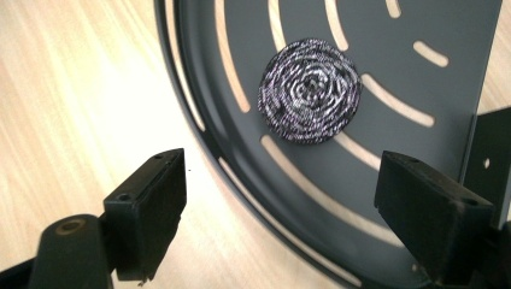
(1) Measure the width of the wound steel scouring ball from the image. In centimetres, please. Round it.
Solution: Around 6 centimetres across.
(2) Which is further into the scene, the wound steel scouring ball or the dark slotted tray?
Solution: It would be the dark slotted tray.
